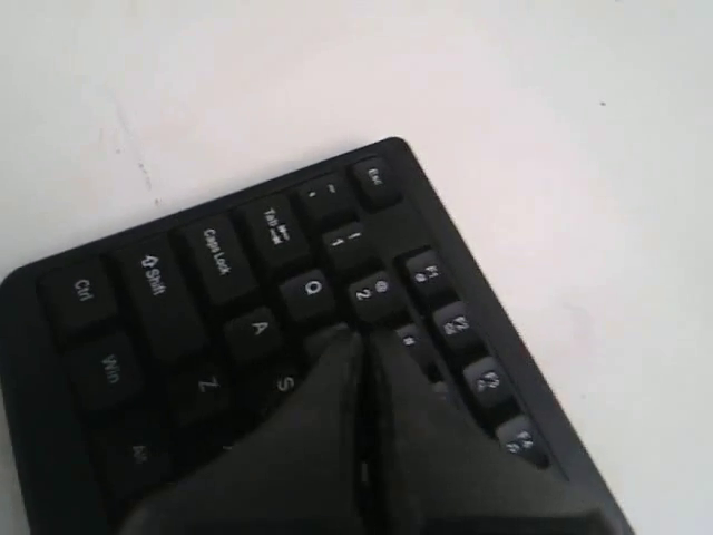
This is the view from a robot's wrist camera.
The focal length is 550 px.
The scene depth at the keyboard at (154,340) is 6.0 inches.
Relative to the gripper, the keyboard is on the left.
